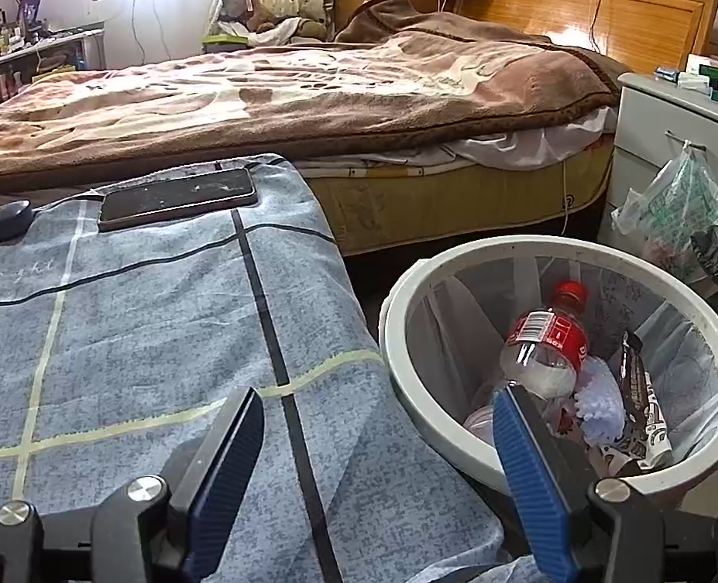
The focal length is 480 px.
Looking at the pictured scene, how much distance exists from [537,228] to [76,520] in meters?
1.124

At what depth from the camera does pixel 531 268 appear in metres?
0.370

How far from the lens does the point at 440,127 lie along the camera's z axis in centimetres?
85.4

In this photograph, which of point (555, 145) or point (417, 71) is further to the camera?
point (417, 71)

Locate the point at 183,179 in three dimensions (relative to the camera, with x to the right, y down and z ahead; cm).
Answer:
(-18.5, -11.6, 47.0)

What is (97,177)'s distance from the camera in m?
0.689

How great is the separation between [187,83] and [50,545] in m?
1.491

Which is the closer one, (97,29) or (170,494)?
(170,494)

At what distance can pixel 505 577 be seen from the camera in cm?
13.2

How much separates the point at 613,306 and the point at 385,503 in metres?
0.272

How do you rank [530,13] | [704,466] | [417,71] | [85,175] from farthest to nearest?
[530,13] → [417,71] → [85,175] → [704,466]

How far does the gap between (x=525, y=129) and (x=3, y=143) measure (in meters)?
1.171

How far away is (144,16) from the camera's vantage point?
2.263 meters

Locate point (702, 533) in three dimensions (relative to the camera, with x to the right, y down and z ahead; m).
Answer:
(0.061, 0.045, 0.061)

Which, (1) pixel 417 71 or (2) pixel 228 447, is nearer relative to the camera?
(2) pixel 228 447

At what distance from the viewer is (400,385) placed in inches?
9.64

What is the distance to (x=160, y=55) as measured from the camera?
2409mm

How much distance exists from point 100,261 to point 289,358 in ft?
0.672

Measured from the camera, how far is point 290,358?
26.2 centimetres

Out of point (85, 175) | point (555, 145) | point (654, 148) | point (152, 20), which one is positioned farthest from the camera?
point (152, 20)

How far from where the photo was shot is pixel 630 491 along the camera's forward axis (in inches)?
2.82

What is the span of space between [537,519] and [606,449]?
230 millimetres

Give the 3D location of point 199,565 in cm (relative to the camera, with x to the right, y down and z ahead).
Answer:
(-2.7, 4.6, 6.7)
